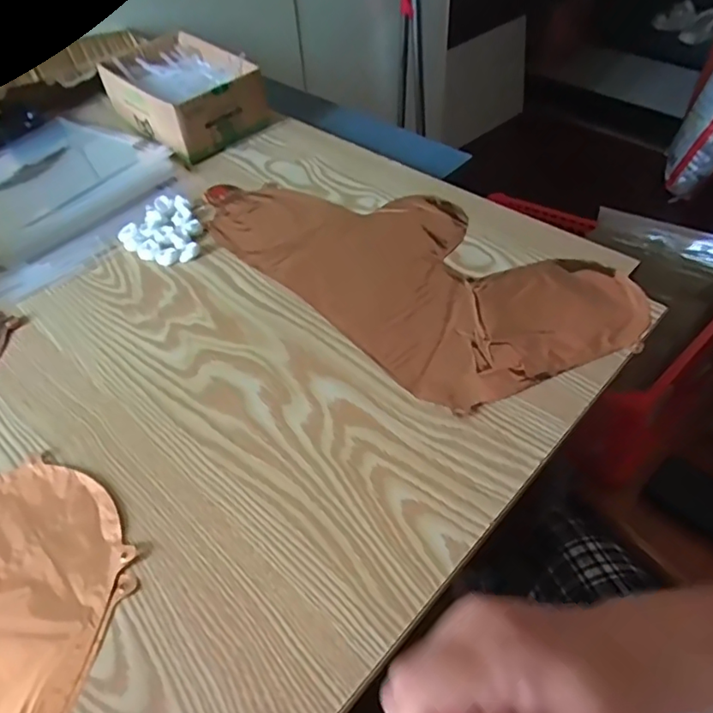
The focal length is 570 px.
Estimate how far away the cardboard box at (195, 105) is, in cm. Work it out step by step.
Edge pixels: (128, 123), (255, 63)
Physical size ≈ 18.1 cm
Apparent size = √((255 − 128)² + (123 − 63)²) = 140 px
Distance = focal length × physical size / apparent size = 570 × 18.1 / 140 = 73.7 cm
